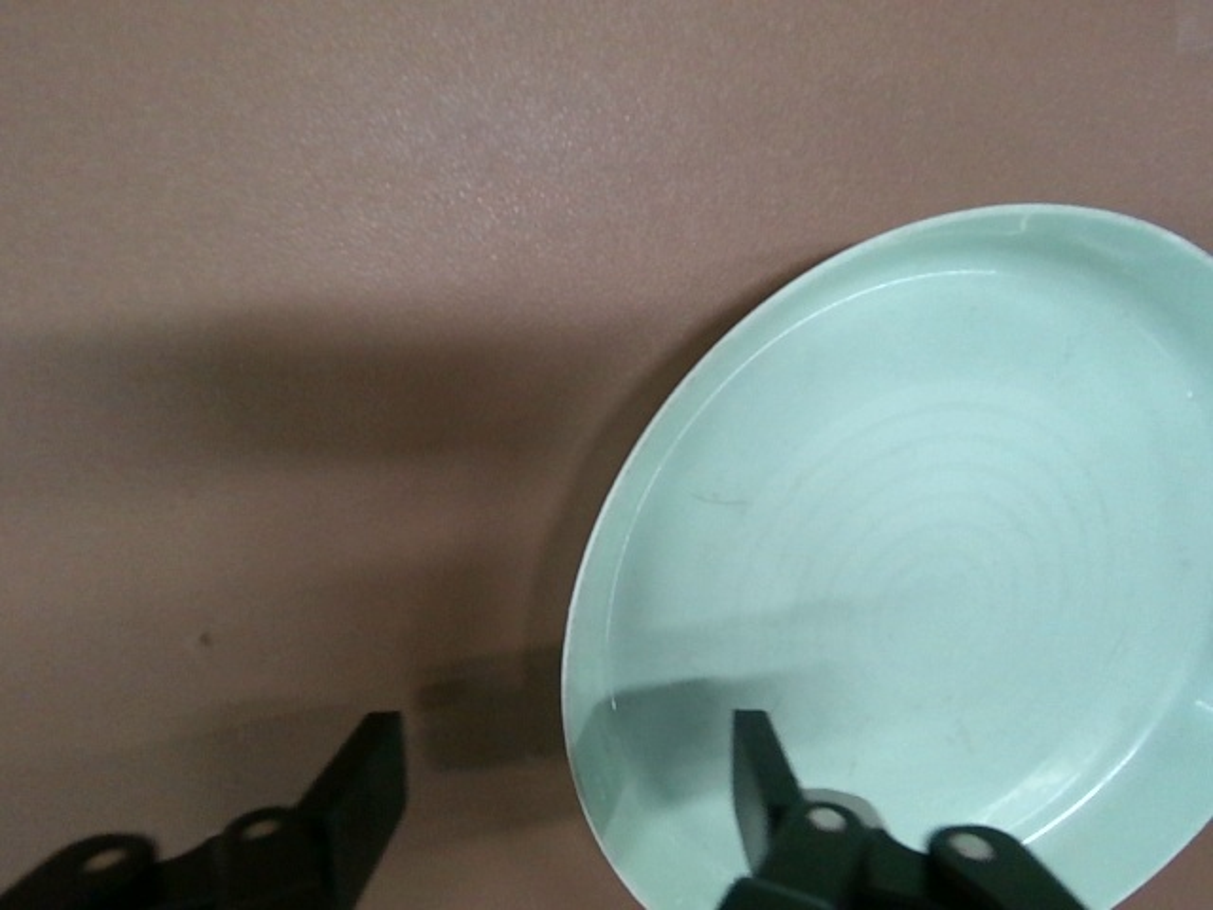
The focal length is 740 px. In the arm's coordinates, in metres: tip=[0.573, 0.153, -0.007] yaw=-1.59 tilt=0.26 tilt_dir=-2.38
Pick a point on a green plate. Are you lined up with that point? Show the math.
Green plate: at (910, 550)
Going straight down, the gripper lands at: (566, 741)
Error right in the picture ≈ 0.079 m
Error up in the picture ≈ 0.040 m
Picture right, in the arm's axes = (cos(yaw), sin(yaw)) = (cos(-1.59), sin(-1.59)) = (-0.019, -1.000)
Picture up, in the arm's axes = (-sin(yaw), cos(yaw)) = (1.000, -0.019)
Move = error right * picture right + error up * picture up = 0.079 * (-0.019, -1.000) + 0.040 * (1.000, -0.019) = (0.038, -0.080) m
Target = tip + move = (0.573, 0.153) + (0.038, -0.080) = (0.611, 0.073) m
Distance to move = sqrt(0.038^2 + (-0.080)^2) = 0.089 m
Lined up (within 0.02 m)? 0.089 >= 0.02, so no
